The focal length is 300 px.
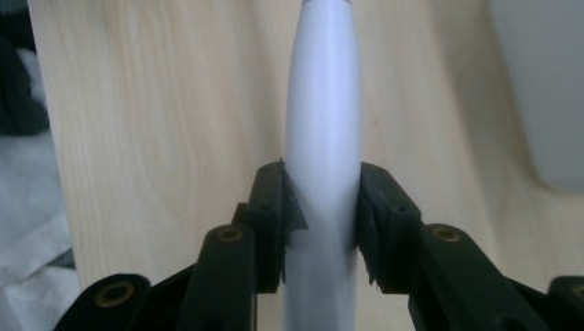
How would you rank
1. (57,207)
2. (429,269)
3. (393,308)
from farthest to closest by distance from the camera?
(57,207) > (393,308) > (429,269)

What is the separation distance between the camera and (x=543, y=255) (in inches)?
6.96

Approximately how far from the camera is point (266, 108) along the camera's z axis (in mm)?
177

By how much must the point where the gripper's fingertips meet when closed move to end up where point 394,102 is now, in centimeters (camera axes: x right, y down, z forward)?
(5.3, -4.6, 6.5)

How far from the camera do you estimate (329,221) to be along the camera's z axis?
0.255 ft

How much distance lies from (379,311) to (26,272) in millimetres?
373

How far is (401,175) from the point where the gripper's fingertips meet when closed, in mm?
86

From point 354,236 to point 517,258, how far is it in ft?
0.506

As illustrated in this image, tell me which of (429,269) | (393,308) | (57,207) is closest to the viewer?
(429,269)

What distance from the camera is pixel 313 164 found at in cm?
7.7

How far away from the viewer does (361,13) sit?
0.588 ft

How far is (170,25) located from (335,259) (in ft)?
0.555

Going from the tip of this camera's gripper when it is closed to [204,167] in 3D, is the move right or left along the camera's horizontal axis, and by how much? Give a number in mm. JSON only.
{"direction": "left", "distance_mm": 60}

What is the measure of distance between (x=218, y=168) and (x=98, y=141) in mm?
73

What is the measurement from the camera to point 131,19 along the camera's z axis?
17.8cm

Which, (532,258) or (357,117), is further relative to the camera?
(532,258)

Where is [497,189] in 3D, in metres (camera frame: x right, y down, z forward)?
(0.124, 0.014, 0.177)

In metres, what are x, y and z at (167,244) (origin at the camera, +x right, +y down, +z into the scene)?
(-0.072, 0.046, 0.174)

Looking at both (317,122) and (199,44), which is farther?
(199,44)

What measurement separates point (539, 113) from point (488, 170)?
4.5cm

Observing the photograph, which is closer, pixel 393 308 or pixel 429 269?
pixel 429 269

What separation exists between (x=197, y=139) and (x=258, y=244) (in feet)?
0.400

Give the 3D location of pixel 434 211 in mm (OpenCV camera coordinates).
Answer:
(85, 27, 176)

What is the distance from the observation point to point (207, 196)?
0.574 feet

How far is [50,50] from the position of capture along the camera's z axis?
17.6 centimetres

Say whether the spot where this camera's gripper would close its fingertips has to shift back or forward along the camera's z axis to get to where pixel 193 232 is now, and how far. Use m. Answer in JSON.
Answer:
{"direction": "forward", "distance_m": 0.062}

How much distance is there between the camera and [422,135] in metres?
0.177
